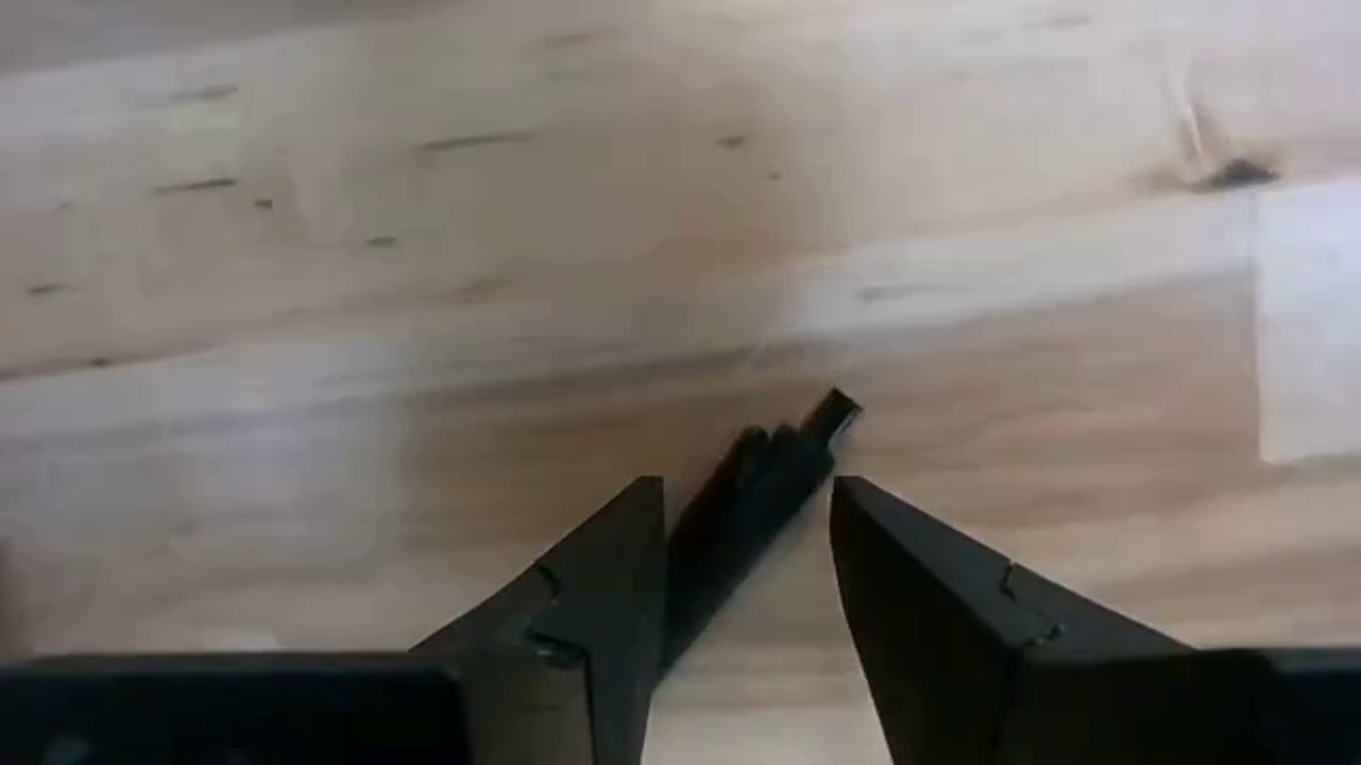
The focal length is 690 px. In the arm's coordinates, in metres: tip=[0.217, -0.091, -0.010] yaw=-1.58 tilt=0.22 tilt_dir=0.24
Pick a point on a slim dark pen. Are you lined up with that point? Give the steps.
Slim dark pen: at (770, 487)
Where the gripper would land: (758, 495)
Offset right in the image ≈ 0.002 m
Offset up in the image ≈ 0.001 m
Image right, in the arm's axes = (cos(yaw), sin(yaw)) = (cos(-1.58), sin(-1.58)) = (-0.009, -1.000)
Image up, in the arm's axes = (-sin(yaw), cos(yaw)) = (1.000, -0.009)
Move = offset right * image right + offset up * image up = 0.002 * (-0.009, -1.000) + 0.001 * (1.000, -0.009) = (0.001, -0.002) m
New position = tip + move = (0.217, -0.091) + (0.001, -0.002) = (0.218, -0.093) m
Distance to move = sqrt(0.001^2 + (-0.002)^2) = 0.002 m
Lined up (within 0.02 m)? 0.002 < 0.02, so yes
